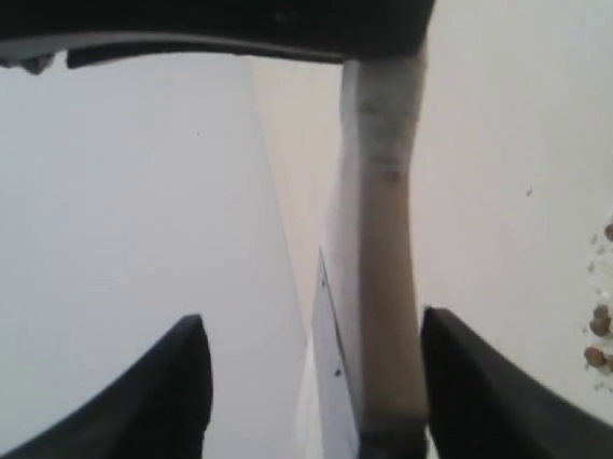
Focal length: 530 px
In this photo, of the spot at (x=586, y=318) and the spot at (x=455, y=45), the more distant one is the spot at (x=455, y=45).
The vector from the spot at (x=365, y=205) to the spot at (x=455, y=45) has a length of 9 in.
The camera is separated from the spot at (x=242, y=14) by 3 in.
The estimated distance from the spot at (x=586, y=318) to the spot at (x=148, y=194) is 17 in.
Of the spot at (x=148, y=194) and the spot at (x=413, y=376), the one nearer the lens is the spot at (x=413, y=376).
